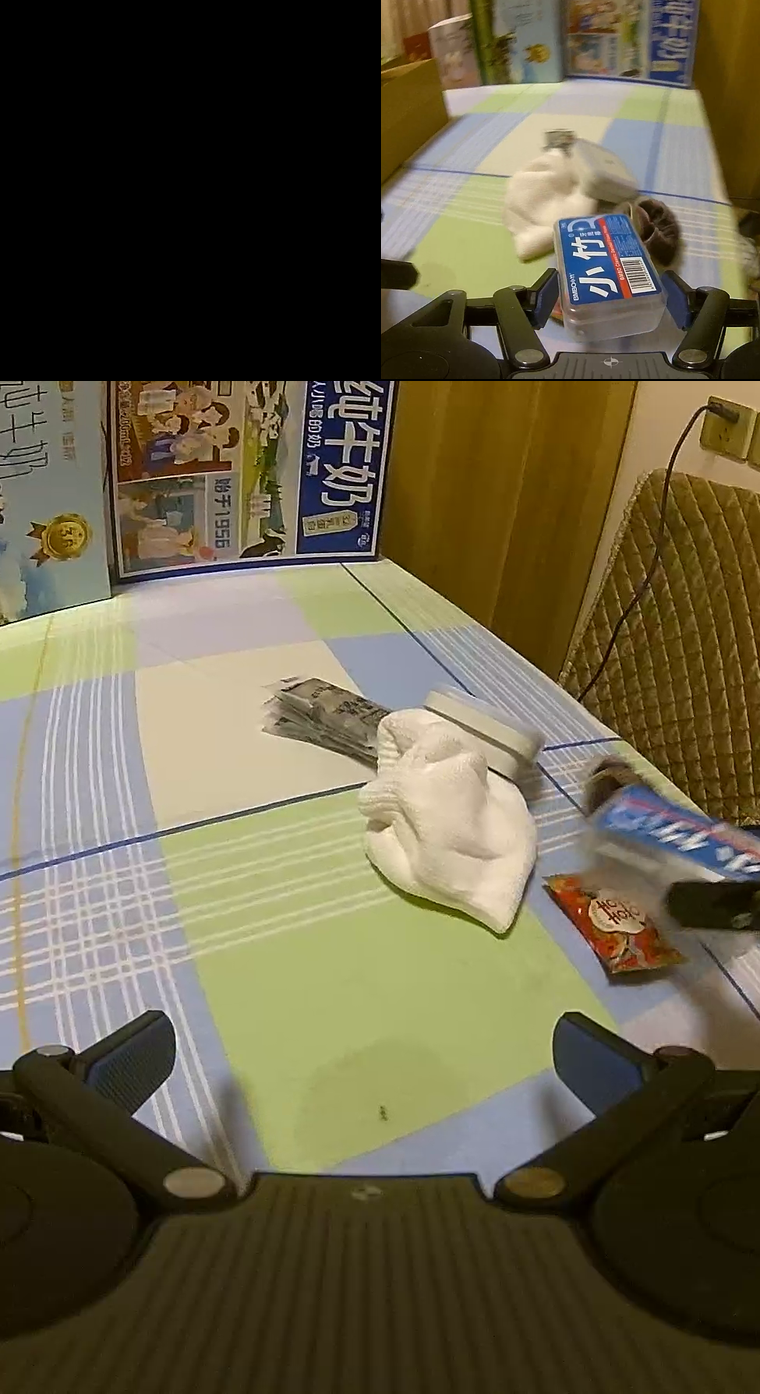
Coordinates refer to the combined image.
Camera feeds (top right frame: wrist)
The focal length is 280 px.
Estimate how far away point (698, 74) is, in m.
0.608
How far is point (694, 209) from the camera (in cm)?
28.4
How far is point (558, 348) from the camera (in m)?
0.170
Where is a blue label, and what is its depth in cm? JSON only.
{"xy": [610, 261], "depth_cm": 13.2}
